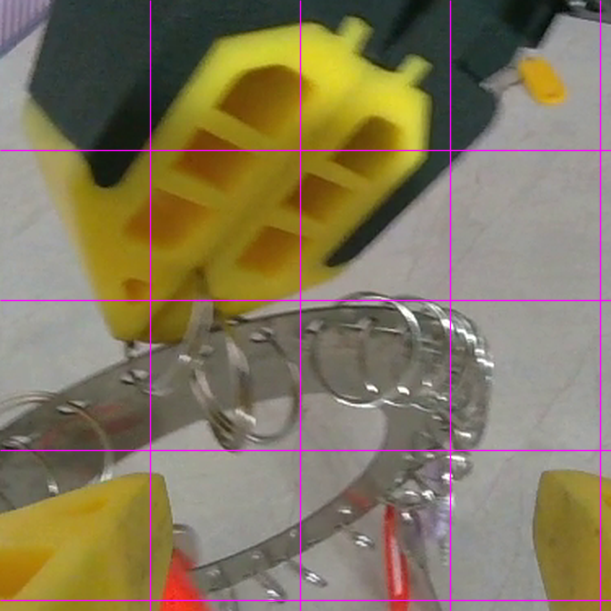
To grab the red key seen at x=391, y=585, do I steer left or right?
right

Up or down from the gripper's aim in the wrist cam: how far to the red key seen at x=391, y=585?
down: 14.2 centimetres

